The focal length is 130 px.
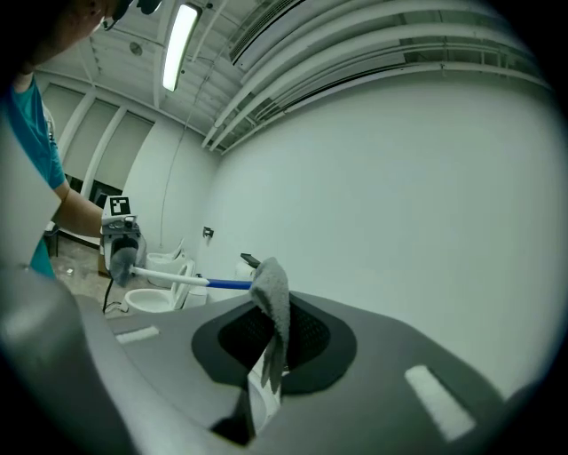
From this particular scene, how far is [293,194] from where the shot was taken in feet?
2.819

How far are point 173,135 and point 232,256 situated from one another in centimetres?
255.4

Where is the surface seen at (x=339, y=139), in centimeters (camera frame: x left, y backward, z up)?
(-35.3, -71.2, 51.8)

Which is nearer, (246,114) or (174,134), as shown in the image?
(246,114)

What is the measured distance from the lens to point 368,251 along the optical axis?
0.480m

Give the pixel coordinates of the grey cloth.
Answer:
(274,302)

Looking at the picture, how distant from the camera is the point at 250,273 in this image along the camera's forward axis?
30.82 inches

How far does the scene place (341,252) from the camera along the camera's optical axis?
56.0cm

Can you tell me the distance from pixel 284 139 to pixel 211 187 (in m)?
1.742

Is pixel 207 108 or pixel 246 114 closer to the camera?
pixel 246 114

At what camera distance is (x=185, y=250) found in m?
1.980

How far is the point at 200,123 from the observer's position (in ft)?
6.121

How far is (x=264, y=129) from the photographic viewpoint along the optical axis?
1.481 metres

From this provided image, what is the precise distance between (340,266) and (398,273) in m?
0.237

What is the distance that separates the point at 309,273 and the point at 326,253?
132 millimetres

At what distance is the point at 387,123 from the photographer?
1.689 feet

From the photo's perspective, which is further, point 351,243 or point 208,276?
point 208,276

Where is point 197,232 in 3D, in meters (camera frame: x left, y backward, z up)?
(1.520, -2.171, -0.153)
